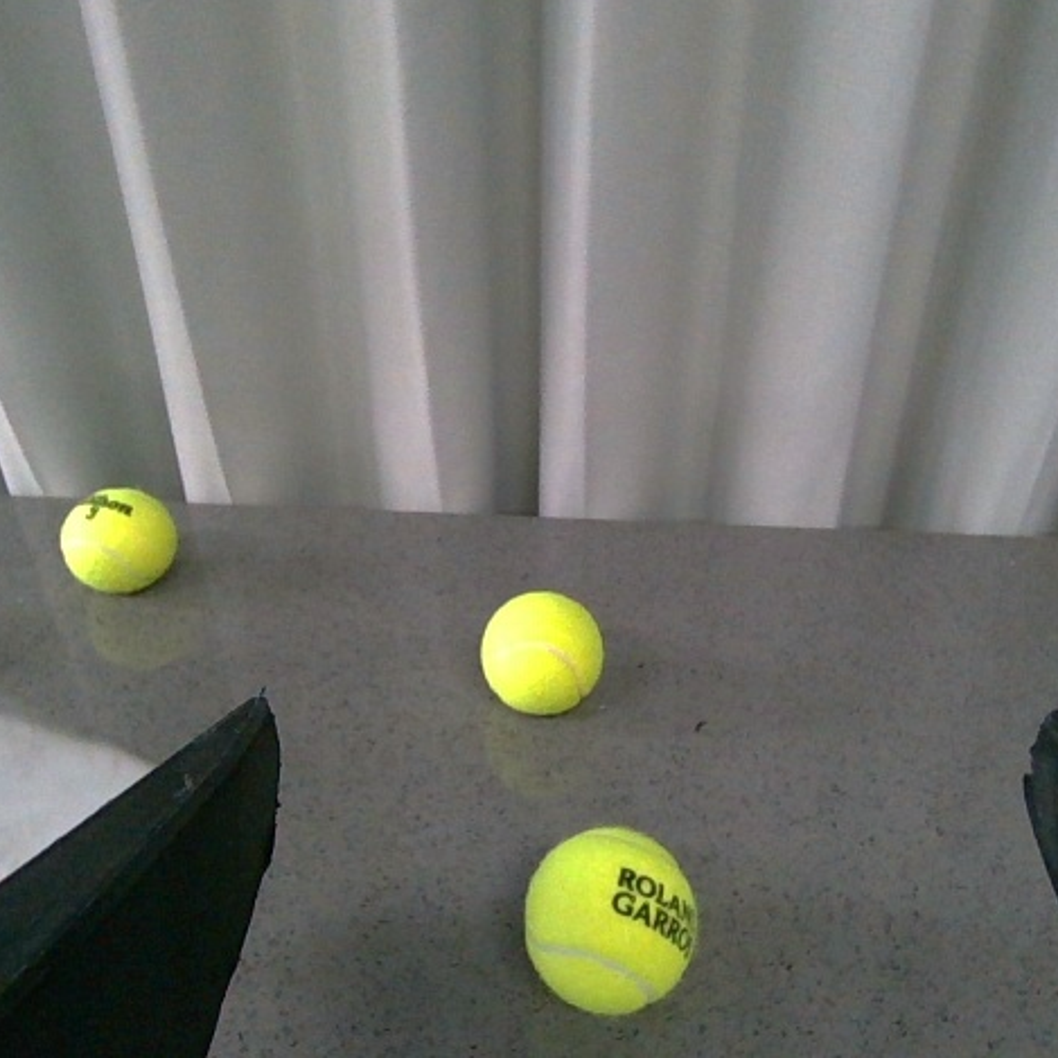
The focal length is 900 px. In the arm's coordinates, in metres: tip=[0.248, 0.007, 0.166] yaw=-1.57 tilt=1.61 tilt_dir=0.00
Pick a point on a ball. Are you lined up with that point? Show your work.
Ball: at (612, 917)
Where the gripper would land if lowered vertically: below the image
Error right in the image ~ 0.006 m
Error up in the image ~ 0.149 m
Image right, in the arm's axes = (cos(yaw), sin(yaw)) = (cos(-1.57), sin(-1.57)) = (0.001, -1.000)
Image up, in the arm's axes = (-sin(yaw), cos(yaw)) = (1.000, 0.001)
Move = error right * image right + error up * image up = 0.006 * (0.001, -1.000) + 0.149 * (1.000, 0.001) = (0.149, -0.006) m
Goal = tip + move = (0.248, 0.007) + (0.149, -0.006) = (0.397, 0.001) m
Distance to move = sqrt(0.149**2 + (-0.006)**2) = 0.149 m
Lined up (within 0.02 m)? 0.149 >= 0.02, so no
